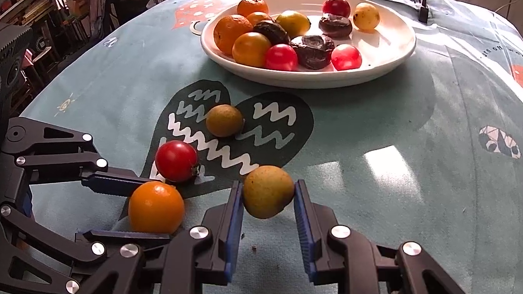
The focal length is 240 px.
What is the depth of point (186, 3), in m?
0.446
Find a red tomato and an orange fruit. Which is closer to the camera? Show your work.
Red tomato: pixel (175, 156), depth ≈ 15.1 cm
Orange fruit: pixel (229, 27), depth ≈ 23.3 cm
Compare the depths: 15.1 < 23.3
Answer: red tomato
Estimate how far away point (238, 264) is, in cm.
11.9
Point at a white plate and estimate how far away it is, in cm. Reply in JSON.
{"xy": [384, 49], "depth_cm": 24.4}
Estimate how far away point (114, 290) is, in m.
0.045
